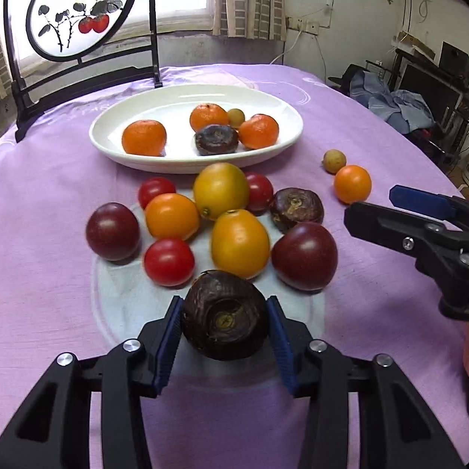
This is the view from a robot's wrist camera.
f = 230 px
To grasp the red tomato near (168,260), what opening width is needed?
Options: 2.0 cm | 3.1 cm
3.1 cm
